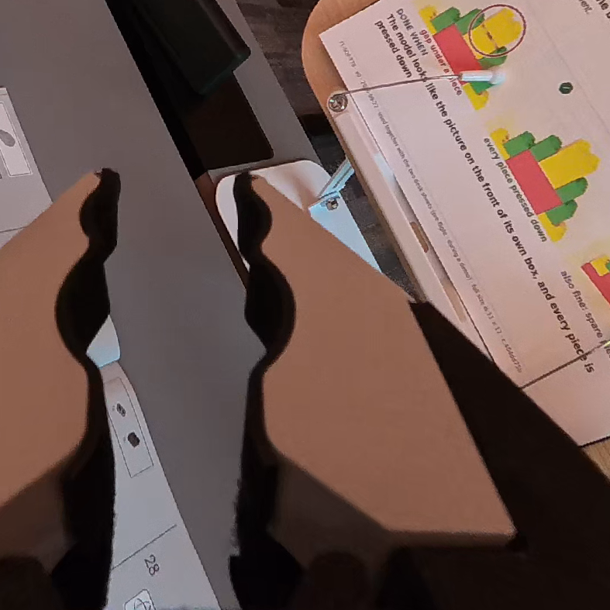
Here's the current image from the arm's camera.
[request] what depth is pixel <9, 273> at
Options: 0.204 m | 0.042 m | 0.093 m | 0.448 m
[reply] 0.093 m
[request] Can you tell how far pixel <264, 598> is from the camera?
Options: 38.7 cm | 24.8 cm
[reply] 38.7 cm
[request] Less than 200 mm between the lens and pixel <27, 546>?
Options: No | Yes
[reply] Yes
